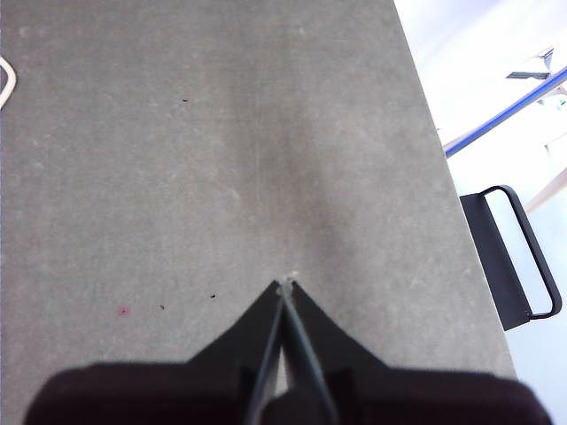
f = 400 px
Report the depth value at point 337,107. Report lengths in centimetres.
57.0 centimetres, roughly.
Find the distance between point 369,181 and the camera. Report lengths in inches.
Depth: 21.5 inches.
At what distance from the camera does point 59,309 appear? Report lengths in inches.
About 14.9 inches from the camera.
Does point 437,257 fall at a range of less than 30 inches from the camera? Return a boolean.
True
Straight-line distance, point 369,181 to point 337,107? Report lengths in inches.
About 4.6 inches apart.
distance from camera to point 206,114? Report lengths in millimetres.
Roughly 497 millimetres from the viewpoint.
